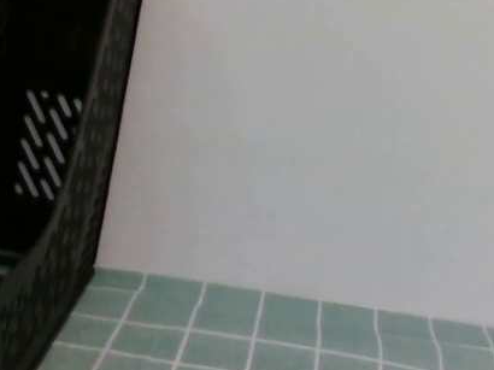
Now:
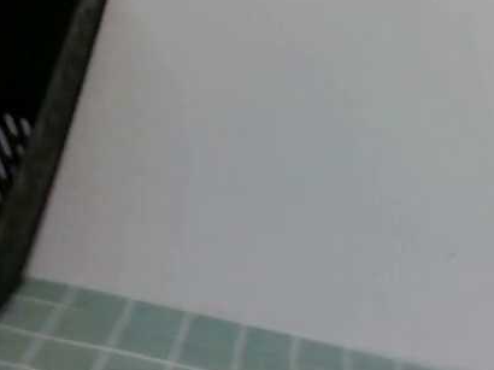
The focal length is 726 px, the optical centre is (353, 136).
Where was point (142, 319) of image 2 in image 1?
[218, 301]
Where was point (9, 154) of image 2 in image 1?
[64, 137]
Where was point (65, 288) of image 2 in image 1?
[138, 276]
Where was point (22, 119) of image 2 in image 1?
[75, 99]
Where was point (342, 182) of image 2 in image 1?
[409, 136]
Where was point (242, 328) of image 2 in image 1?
[320, 303]
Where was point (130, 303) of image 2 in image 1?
[205, 286]
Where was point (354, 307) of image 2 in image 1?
[436, 270]
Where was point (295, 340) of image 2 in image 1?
[376, 312]
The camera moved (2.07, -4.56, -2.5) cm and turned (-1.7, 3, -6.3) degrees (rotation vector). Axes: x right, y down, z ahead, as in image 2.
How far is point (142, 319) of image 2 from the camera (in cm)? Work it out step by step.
Same point in image 1: (218, 301)
Lens distortion: small
Corrected for the turn = (218, 301) rotated by (1.7, -3, 6.3) degrees = (163, 262)
Disparity in y = 262 - 319 = -57 px
Pixels from centre = 262 - 136 = 126 px
Depth = (focal length × move down - pixels from centre × move ahead) / disparity = (726 × (-4.56) - 126 × (-2.5)) / (-57) = (-3310.56 - (-315)) / (-57) = -2995.56 / (-57) = 52.6 cm
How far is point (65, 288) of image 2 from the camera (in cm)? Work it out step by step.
Same point in image 1: (138, 276)
Lens distortion: small
Corrected for the turn = (138, 276) rotated by (1.7, -3, 6.3) degrees = (84, 229)
Disparity in y = 229 - 288 = -59 px
Pixels from centre = 229 - 136 = 93 px
Depth = (focal length × move down - pixels from centre × move ahead) / disparity = (726 × (-4.56) - 93 × (-2.5)) / (-59) = (-3310.56 - (-232.5)) / (-59) = -3078.06 / (-59) = 52.2 cm
